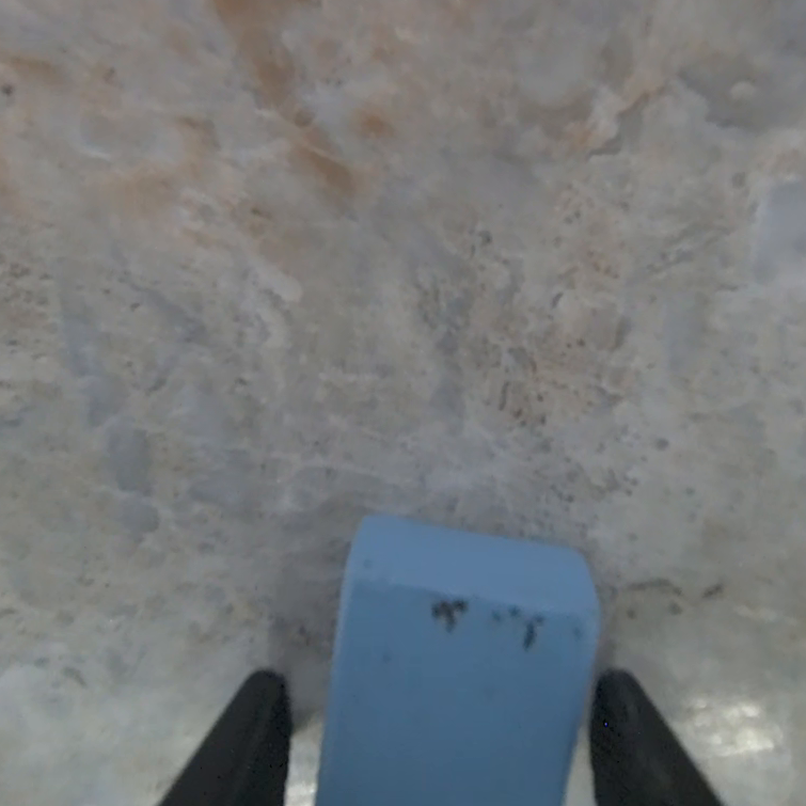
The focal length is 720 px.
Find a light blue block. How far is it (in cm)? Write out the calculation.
Location: (464, 648)
Endpoints: (325, 727), (570, 761)
Span in pixels = sqrt((570 - 325)^2 + (761 - 727)^2) = 247 px
Physical span: about 2.8 cm
Distance = focal length * physical span / span in pixels = 720 * 2.8 / 247 = 8.2 cm
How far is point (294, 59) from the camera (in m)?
0.085
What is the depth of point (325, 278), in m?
0.089
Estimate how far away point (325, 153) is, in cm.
8.7
